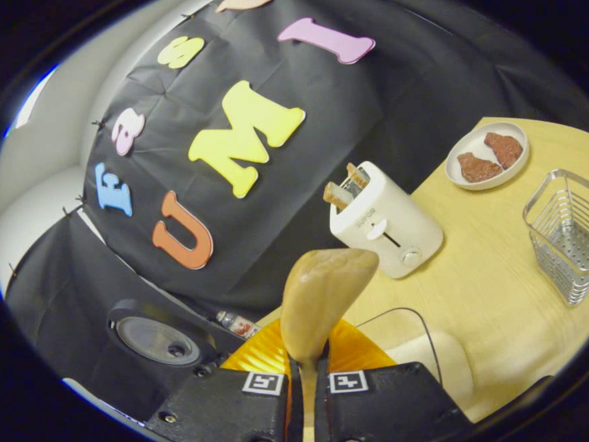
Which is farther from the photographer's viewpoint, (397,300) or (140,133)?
(140,133)

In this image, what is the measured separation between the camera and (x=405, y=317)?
0.262 m

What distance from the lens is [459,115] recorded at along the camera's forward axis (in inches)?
17.20

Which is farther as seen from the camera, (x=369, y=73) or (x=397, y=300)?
(x=369, y=73)

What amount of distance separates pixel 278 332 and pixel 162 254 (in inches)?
37.24

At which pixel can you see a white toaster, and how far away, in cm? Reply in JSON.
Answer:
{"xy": [385, 221], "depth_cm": 27.1}

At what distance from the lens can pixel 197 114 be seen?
0.621m

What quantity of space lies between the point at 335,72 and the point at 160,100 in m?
0.685

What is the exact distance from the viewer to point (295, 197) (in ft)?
2.125

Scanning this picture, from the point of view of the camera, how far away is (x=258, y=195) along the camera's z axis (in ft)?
2.189

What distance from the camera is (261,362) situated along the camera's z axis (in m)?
0.079

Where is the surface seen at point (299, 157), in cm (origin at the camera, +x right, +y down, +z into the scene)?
(1.3, -20.9, 60.4)

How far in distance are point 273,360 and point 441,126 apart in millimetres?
715

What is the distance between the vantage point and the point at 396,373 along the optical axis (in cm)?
5.7

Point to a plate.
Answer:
(481, 160)

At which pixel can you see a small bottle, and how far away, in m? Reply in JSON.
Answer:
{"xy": [235, 324], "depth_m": 0.522}

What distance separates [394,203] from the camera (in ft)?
0.882

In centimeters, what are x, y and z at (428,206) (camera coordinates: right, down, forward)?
(29.3, -3.8, 40.6)

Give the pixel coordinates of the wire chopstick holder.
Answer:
(571, 235)

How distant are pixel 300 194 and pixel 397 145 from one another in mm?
334

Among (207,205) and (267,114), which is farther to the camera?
(207,205)
